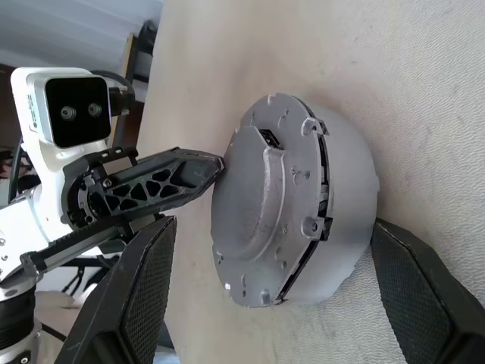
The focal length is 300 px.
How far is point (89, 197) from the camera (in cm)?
15.9
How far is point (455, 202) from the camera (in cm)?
8.6
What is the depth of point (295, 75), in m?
0.161
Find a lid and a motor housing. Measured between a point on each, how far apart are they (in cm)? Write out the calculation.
Lid: at (255, 202), depth ≈ 11.1 cm
Motor housing: at (347, 171), depth ≈ 9.4 cm
Gap in the image plane ≈ 3.0 cm
Depth gap = 11.1 - 9.4 = 1.7 cm
Straight-line distance = sqrt(gap in the image plane^2 + depth gap^2) = sqrt(3.0^2 + 1.7^2) = 3.4 cm
